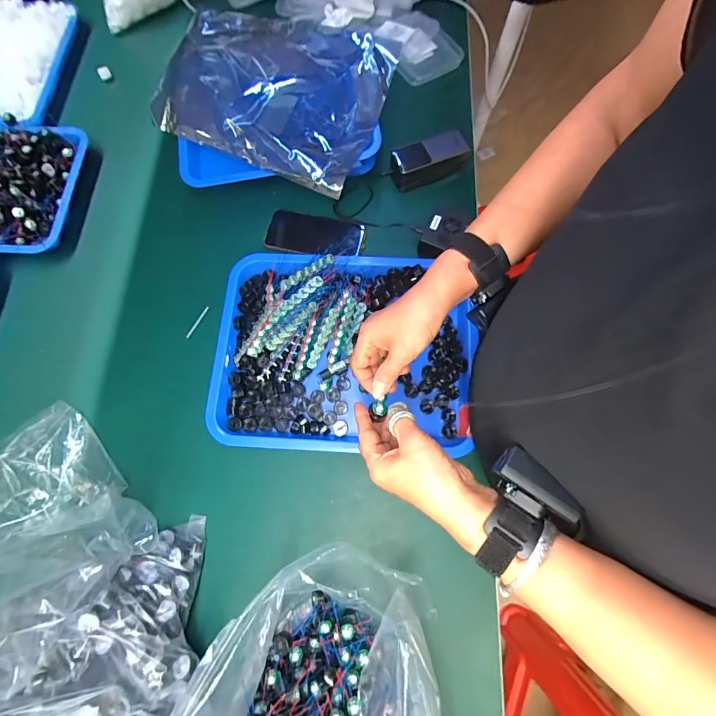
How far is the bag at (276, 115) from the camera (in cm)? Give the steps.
Opposite edges: (177, 45), (378, 123)
Physical size: about 33.1 cm
Size in the image = sqrt((378 - 177)^2 + (123 - 45)^2) = 216 px
Focal length: about 370 px
Depth = focal length * physical size / size in the image = 370 * 33.1 / 216 = 56.7 cm
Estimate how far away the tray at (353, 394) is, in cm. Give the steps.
Opposite edges: (213, 355), (474, 355)
Physical size: about 38.4 cm
Size in the image = 474 - 213 = 261 px
Depth = focal length * physical size / size in the image = 370 * 38.4 / 261 = 54.4 cm
